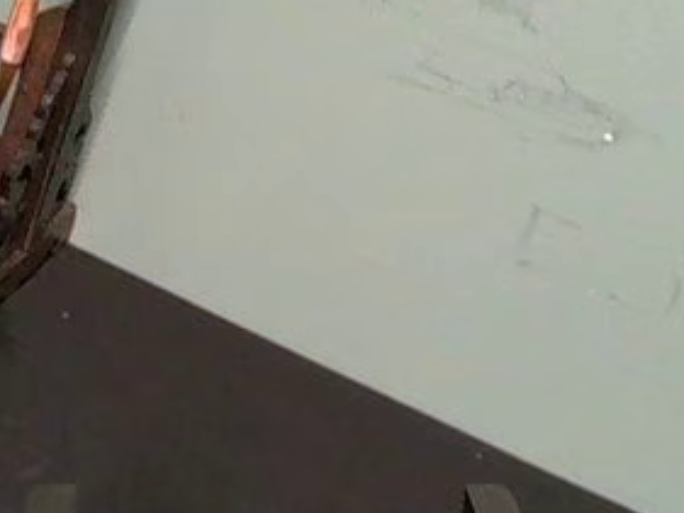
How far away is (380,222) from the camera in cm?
40.8

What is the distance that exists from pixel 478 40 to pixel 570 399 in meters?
0.16

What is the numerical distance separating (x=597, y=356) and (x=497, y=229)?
0.07m

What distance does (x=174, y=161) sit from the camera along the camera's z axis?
415mm

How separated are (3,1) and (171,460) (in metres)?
0.21

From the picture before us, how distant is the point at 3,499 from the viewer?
29.8cm

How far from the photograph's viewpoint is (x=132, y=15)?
39.3 cm

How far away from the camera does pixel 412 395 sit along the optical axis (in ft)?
1.43

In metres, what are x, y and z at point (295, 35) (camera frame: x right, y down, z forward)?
(-0.019, -0.090, 0.384)

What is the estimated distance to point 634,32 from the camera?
1.186 feet

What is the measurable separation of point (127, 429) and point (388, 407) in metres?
0.13

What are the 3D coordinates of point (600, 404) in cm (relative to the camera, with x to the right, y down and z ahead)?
(10.7, 6.2, 42.1)

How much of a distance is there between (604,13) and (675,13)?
0.02 metres

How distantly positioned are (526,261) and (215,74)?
150 mm

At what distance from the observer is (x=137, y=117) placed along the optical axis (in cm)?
41.1

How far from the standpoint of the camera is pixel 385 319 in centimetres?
42.4

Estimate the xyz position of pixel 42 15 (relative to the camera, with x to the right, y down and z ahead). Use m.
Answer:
(-0.111, -0.089, 0.341)

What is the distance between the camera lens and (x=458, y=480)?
406 mm
